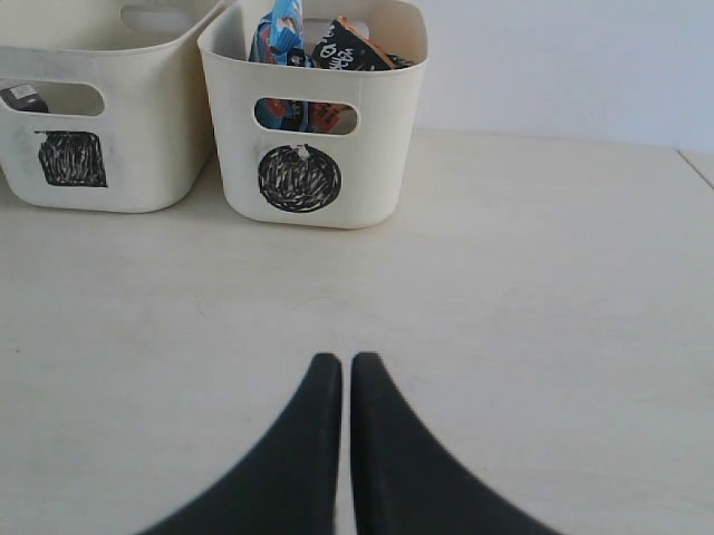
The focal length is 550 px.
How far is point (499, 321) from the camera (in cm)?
39.5
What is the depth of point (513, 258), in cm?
45.9
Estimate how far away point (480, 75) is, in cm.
61.8
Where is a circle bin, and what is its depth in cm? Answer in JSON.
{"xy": [360, 164], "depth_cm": 43.1}
